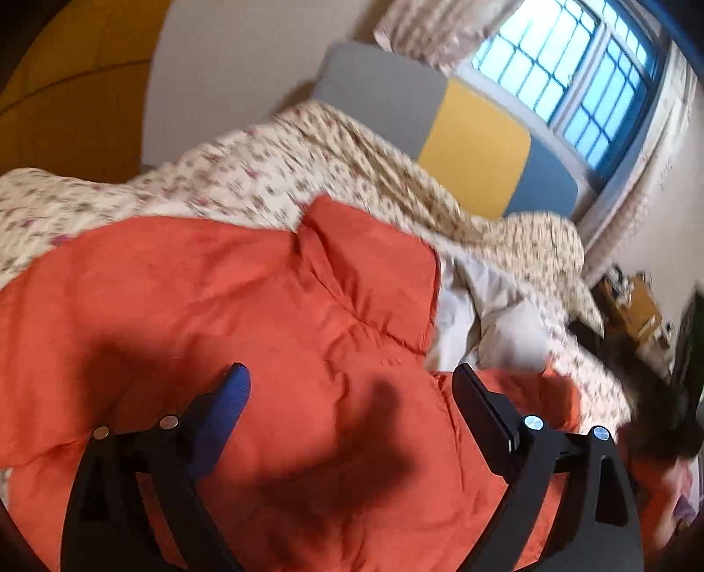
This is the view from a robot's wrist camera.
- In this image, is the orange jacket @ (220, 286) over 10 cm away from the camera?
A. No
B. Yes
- B
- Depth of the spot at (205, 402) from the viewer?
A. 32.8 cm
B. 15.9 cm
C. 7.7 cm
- C
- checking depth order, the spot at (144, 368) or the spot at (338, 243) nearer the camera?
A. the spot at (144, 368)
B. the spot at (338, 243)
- A
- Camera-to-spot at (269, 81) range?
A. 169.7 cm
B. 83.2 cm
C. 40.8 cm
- B
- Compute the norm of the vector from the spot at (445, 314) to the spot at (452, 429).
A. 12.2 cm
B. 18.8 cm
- A
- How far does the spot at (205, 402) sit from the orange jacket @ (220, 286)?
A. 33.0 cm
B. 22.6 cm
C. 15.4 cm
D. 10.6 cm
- D
